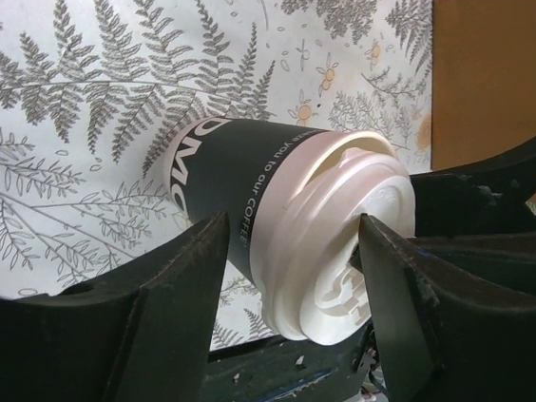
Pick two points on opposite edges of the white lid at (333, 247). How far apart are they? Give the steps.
True span ≈ 8.2 cm
Edges: (286, 337), (383, 154)
Span in pixels = √((383 - 286)² + (337 - 154)²) = 207 px
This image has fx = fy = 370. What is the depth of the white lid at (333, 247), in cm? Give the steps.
Distance from the camera = focal length × true span / span in pixels = 370 × 8.2 / 207 = 14.7 cm
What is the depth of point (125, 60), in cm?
18.0
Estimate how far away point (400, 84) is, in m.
0.363
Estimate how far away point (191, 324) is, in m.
0.100
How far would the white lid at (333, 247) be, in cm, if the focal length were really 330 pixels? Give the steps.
Distance from the camera = focal length × true span / span in pixels = 330 × 8.2 / 207 = 13.1 cm
